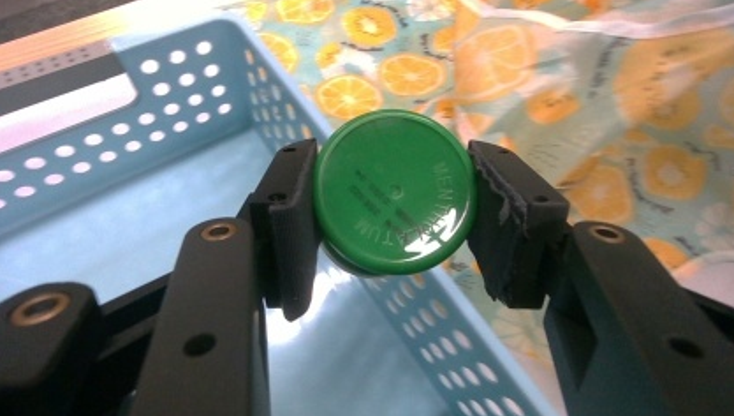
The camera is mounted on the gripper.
The image puts the green-capped bottle seen at 395,191 at a depth of 8.5 centimetres.
Along the camera's viewing axis, the basket seen at 108,129 is 21.2 centimetres out.
The green-capped bottle seen at 395,191 and the basket seen at 108,129 are 20.2 centimetres apart.
Seen from the camera, the surface at 419,277 lies at a depth of 16.1 centimetres.
The direct distance between the surface at 715,148 and the surface at 324,312 works out to 31.3 centimetres.
The camera's distance to the surface at 472,50 comes out to 20.0 centimetres.
